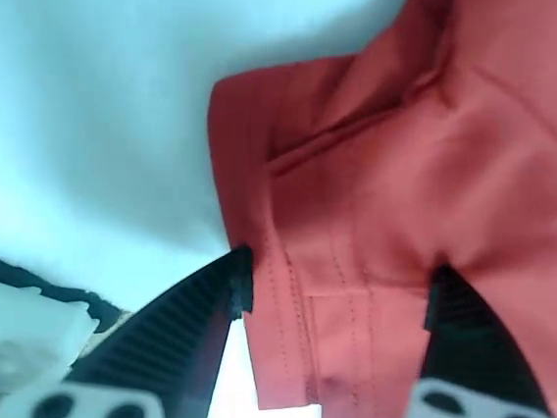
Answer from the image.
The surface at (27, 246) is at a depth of 0.129 metres.
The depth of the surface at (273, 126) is 0.107 metres.
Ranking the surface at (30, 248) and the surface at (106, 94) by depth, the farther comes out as the surface at (30, 248).
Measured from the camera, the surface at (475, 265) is 0.127 metres away.
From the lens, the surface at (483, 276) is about 0.128 metres away.
